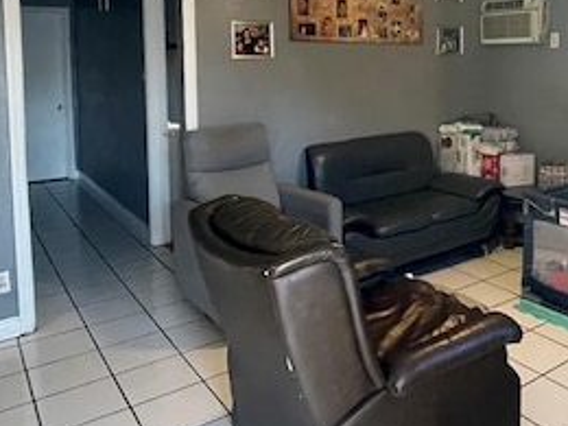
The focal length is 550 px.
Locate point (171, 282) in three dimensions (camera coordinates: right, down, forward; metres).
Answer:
(-0.66, 0.38, 3.99)

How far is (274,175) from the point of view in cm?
381

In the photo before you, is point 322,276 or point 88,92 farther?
point 88,92

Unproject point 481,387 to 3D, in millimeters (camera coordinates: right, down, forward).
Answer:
(674, 559, 1905)

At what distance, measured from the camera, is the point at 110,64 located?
18.3 feet

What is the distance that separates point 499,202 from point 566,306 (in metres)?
1.08

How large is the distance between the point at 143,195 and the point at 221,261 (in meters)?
3.36

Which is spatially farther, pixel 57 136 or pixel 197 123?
pixel 57 136

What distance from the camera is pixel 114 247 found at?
4758 mm

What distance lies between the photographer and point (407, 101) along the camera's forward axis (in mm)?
4384

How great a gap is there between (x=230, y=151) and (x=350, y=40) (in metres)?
1.28

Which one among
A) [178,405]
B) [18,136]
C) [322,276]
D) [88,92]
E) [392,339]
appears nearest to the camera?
[322,276]

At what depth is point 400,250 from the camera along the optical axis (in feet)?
11.7

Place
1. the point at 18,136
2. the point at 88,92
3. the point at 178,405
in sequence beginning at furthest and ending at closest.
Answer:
1. the point at 88,92
2. the point at 18,136
3. the point at 178,405

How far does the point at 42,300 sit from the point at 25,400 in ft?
3.62

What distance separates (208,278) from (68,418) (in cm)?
117

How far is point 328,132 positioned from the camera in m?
4.13

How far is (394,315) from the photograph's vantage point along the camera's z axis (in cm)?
212

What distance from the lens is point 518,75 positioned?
436cm

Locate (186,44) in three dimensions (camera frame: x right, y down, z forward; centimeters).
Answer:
(-59, -108, 352)

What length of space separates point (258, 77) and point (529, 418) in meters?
2.57

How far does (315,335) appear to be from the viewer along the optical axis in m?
1.54

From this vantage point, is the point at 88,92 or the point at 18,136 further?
the point at 88,92
